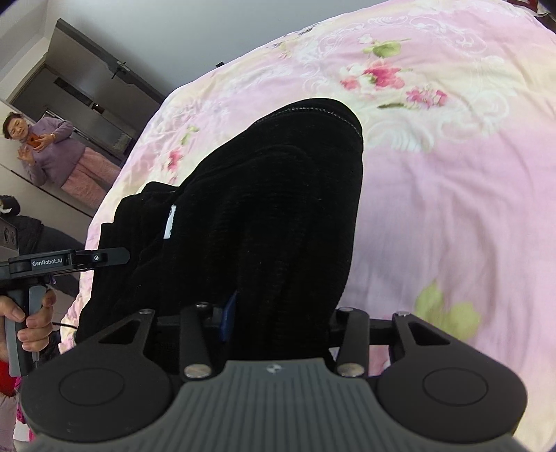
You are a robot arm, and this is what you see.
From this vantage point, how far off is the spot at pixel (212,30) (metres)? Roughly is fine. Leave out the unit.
1.53
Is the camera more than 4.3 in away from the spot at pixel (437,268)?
yes
